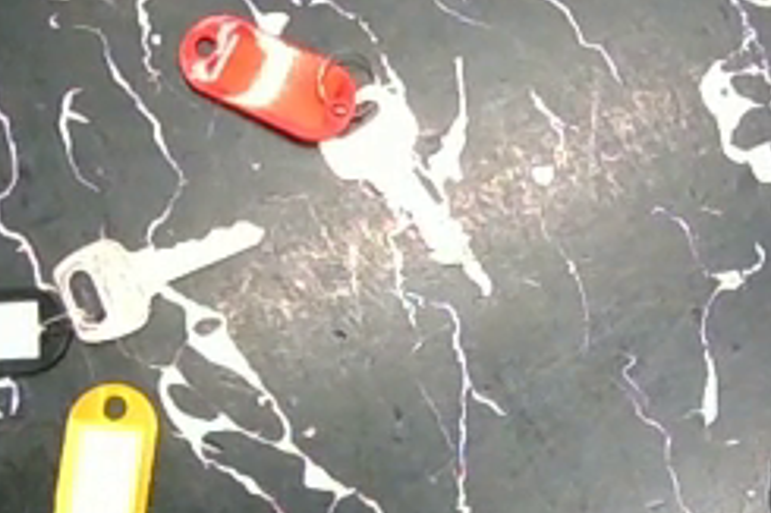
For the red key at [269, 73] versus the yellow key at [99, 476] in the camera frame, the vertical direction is up.
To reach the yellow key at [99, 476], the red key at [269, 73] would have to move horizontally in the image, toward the left.
